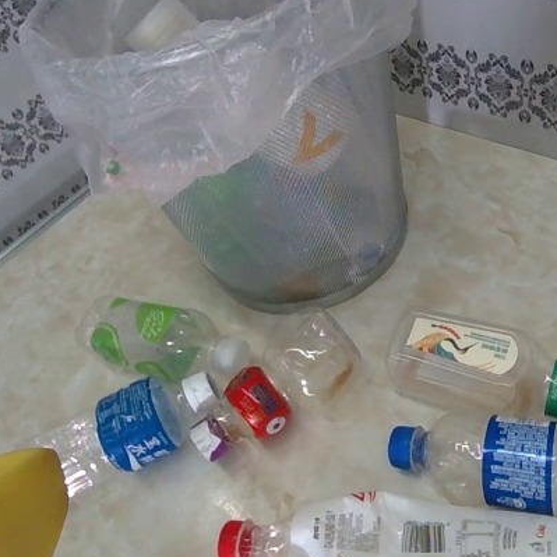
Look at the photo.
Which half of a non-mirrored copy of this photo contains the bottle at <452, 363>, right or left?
Right
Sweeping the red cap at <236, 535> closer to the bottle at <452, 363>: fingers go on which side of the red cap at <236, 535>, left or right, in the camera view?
Left
